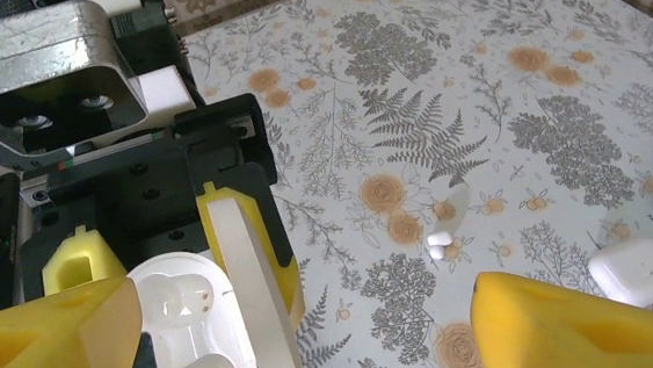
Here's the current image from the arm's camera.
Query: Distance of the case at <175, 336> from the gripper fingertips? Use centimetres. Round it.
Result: Roughly 6 cm
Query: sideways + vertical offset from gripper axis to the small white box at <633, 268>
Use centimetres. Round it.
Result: 24 cm right, then 16 cm down
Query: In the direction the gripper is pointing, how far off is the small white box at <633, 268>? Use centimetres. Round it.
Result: Roughly 18 cm
